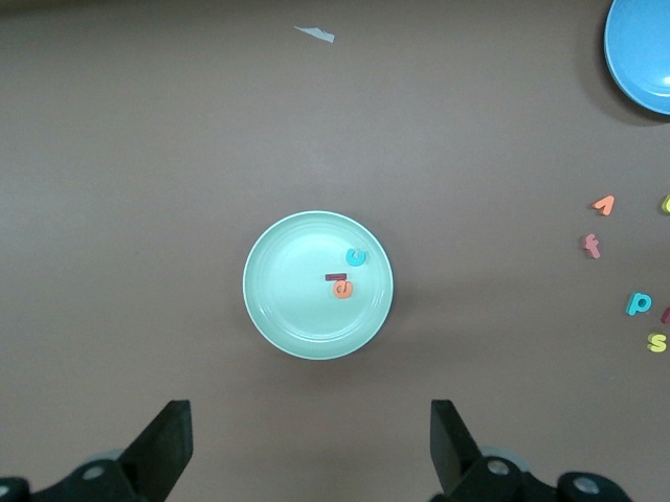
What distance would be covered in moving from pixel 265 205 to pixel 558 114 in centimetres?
40.3

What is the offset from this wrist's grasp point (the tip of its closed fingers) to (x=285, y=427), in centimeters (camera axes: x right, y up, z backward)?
(-6.5, -18.3, -41.3)

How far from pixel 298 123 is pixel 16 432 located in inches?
24.01

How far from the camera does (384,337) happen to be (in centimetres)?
56.0

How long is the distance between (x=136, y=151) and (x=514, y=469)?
583mm

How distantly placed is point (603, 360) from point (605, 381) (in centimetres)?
3.0

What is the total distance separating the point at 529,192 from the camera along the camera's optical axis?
53.4 centimetres

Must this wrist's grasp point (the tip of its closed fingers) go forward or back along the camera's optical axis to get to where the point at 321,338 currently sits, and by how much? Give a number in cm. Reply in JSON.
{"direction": "forward", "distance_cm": 39.0}

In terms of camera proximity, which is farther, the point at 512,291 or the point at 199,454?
the point at 199,454

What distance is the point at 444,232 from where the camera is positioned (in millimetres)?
543

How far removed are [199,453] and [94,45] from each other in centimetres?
58.5

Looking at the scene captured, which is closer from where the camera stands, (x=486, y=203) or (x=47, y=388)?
(x=486, y=203)

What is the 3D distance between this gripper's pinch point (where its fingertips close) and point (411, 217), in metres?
0.410

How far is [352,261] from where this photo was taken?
21.35 inches

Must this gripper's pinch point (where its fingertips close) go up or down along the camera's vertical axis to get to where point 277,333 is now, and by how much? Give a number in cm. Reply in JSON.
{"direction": "down", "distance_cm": 4.3}

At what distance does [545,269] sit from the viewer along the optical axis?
0.543m

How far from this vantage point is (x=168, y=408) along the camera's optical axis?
0.141m

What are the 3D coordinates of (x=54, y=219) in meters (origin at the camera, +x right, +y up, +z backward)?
(-0.396, 0.051, -0.562)

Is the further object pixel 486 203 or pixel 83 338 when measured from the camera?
pixel 83 338

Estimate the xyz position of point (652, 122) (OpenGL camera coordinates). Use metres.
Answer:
(0.406, 0.172, -0.520)

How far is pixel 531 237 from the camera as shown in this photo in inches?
21.24

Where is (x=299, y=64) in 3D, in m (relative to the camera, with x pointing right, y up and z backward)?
(-0.050, 0.252, -0.530)

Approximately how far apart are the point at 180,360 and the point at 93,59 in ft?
1.403

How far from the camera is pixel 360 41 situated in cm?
52.4

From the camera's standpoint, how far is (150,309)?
569 millimetres
